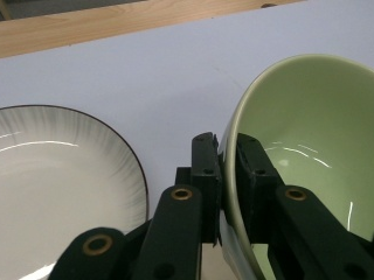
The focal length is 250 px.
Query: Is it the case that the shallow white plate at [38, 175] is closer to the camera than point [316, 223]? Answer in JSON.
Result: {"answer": false}
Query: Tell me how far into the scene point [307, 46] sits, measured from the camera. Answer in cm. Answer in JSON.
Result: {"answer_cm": 36.6}
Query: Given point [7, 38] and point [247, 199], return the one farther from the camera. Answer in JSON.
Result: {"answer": "point [7, 38]"}
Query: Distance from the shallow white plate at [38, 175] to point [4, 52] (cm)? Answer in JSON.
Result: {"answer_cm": 19.5}
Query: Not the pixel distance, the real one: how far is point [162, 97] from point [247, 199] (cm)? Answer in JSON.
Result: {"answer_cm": 21.6}
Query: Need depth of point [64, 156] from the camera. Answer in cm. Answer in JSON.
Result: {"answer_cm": 21.7}
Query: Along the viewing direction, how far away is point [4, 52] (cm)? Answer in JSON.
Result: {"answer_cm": 31.0}
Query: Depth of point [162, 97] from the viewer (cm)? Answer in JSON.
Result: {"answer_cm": 27.8}
